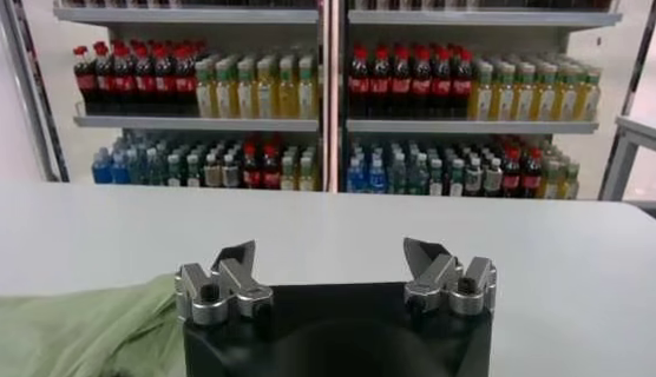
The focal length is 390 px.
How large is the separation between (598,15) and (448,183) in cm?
70.7

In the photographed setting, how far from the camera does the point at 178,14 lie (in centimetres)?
124.7

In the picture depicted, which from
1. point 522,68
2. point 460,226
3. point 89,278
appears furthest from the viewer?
point 522,68

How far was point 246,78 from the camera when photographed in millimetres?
1348

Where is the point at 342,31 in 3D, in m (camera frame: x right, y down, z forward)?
(0.046, -0.485, 1.187)

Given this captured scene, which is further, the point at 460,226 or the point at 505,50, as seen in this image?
the point at 505,50

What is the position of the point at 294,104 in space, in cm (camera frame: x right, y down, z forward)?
(-11.8, -29.8, 137.0)

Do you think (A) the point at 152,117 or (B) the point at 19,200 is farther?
(A) the point at 152,117

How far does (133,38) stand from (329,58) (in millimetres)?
896

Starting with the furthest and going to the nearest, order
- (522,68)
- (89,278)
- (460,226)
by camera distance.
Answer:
1. (522,68)
2. (460,226)
3. (89,278)

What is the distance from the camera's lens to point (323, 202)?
0.58m

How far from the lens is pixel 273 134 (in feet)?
5.07

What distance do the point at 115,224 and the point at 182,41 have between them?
4.038 ft

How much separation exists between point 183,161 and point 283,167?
0.38 metres

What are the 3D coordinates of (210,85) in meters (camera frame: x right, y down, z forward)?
(-0.408, -0.360, 1.356)

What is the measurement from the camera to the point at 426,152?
1468 mm

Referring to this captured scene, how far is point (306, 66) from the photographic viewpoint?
132.7 centimetres

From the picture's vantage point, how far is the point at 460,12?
120.7 centimetres

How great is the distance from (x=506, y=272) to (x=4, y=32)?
91.52 inches

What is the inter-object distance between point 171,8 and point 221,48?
1.040 ft

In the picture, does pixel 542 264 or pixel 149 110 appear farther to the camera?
pixel 149 110

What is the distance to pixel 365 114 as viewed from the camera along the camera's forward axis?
136.1 centimetres

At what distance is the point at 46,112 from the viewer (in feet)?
4.24
